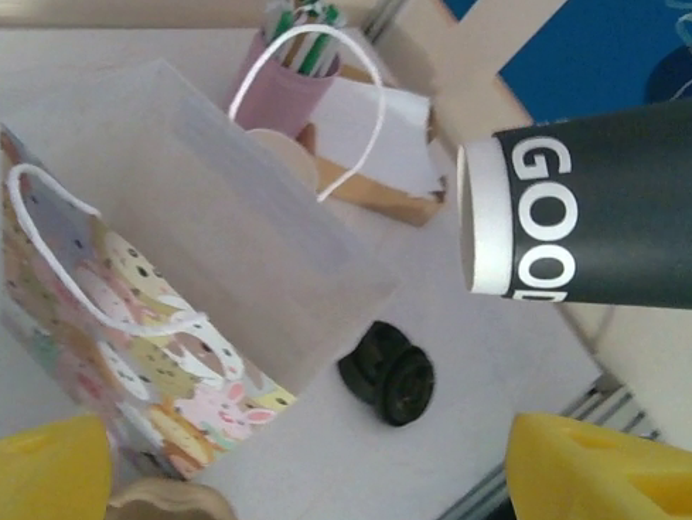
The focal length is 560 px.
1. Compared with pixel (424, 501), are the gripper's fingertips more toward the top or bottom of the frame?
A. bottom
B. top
B
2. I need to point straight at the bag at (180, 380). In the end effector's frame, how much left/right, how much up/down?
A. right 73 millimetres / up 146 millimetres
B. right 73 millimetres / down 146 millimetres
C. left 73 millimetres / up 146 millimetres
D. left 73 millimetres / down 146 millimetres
D
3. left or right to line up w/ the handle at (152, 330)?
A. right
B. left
B
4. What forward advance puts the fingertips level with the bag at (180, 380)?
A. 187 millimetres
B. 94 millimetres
A
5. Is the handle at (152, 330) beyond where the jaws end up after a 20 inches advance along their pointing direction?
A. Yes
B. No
B
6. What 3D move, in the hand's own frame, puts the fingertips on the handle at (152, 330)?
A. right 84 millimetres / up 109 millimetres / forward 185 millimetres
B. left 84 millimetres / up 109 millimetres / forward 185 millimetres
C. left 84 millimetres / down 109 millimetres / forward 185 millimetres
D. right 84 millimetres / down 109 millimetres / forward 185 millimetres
C
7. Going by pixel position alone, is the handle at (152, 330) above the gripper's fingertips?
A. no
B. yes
B
